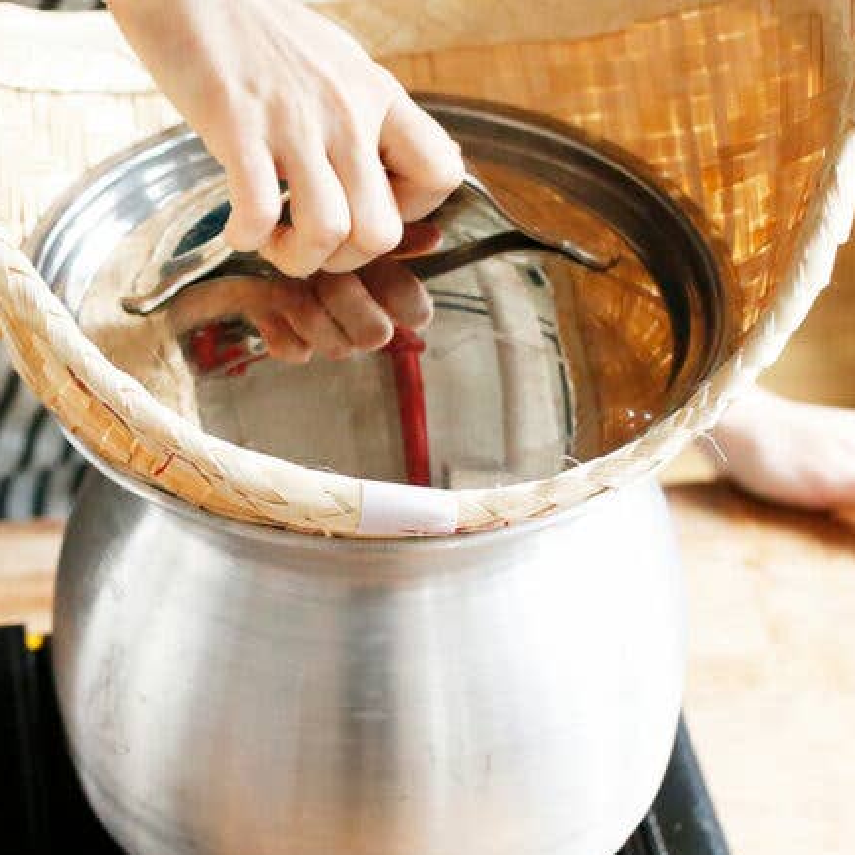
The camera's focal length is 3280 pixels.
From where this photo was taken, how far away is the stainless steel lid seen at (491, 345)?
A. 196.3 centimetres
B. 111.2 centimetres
B
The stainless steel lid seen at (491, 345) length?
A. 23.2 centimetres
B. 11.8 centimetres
A
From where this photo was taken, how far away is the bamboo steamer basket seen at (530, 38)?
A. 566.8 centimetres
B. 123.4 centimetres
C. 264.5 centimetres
B
